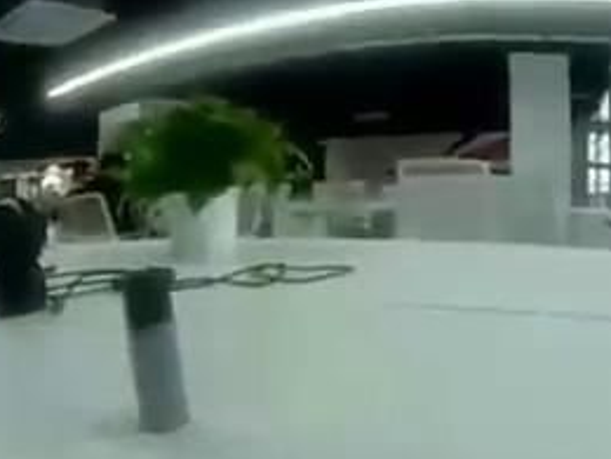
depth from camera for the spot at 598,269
Around 2.1 feet.
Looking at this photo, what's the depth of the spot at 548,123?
Around 15.1 feet.
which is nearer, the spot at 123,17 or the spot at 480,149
The spot at 123,17.
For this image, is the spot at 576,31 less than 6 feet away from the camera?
No.
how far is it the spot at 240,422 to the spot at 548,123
Around 17.0 feet.
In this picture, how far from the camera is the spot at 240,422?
Around 0.8 feet.
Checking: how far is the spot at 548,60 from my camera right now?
Around 15.0 feet.
